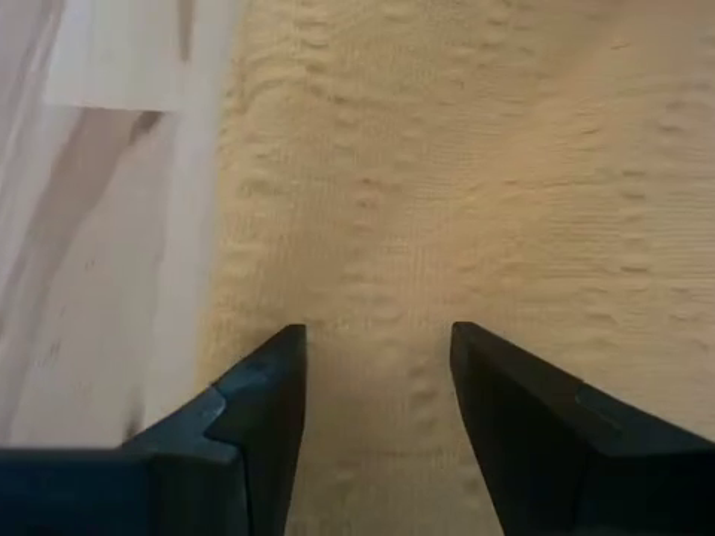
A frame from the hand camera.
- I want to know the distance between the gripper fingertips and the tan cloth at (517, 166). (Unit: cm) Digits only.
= 7.1
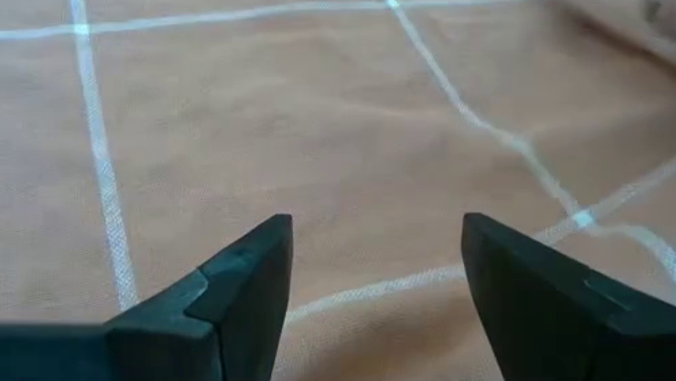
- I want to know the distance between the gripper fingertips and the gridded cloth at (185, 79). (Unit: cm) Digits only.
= 14.2
